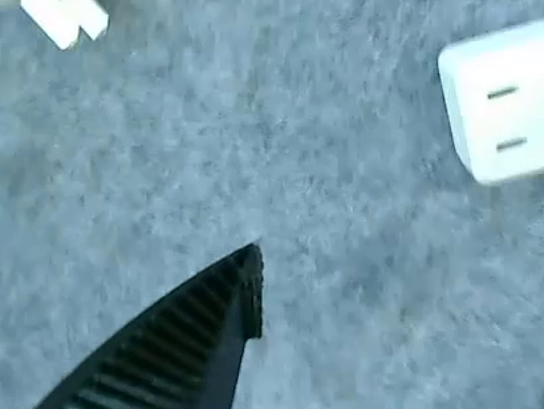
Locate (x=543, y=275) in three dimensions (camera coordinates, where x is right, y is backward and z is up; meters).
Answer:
(0.074, -0.163, -0.019)

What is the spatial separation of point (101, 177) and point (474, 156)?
0.098 meters

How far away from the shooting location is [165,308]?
10.7 centimetres

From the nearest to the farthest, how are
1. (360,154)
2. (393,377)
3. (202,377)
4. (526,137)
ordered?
(202,377) < (526,137) < (360,154) < (393,377)

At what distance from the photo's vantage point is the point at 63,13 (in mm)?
131

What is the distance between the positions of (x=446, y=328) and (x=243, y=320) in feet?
0.260

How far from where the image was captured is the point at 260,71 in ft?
0.483

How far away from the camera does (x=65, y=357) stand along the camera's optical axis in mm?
196

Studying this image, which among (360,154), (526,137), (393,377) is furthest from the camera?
(393,377)

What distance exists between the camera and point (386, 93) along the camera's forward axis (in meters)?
0.146

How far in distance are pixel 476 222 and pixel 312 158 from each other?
47 millimetres

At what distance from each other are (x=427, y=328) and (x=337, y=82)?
0.254 feet

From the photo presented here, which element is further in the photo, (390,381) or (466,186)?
(390,381)

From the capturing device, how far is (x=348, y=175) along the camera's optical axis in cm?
15.6

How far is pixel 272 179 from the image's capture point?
16.0 centimetres

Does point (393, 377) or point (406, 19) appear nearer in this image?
point (406, 19)

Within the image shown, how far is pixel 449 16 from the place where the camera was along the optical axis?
13.6cm

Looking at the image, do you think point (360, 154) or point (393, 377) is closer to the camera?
point (360, 154)

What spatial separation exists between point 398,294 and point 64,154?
0.329ft

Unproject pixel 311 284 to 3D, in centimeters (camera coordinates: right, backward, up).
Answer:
(1.1, -17.3, -2.3)

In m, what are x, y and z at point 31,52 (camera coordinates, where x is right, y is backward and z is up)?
(-0.061, -0.153, 0.038)

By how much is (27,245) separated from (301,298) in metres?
0.082

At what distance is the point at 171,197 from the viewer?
166 millimetres
